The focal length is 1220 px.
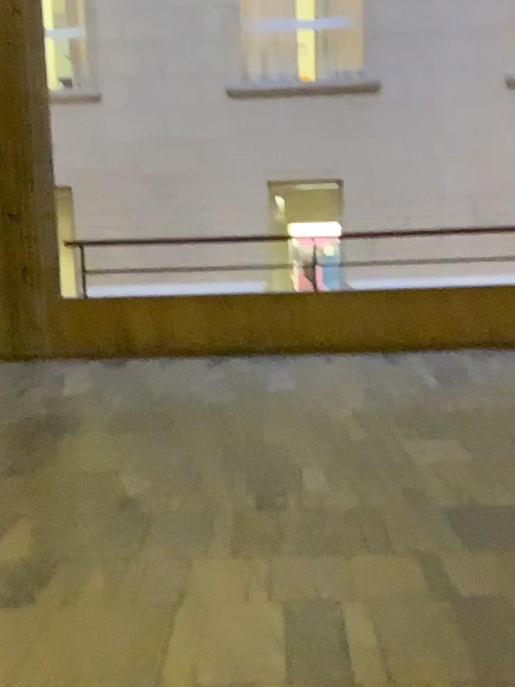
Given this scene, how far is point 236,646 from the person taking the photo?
2990 mm

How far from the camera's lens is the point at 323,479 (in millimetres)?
4823

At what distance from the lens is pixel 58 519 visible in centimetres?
434

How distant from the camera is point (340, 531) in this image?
4039mm
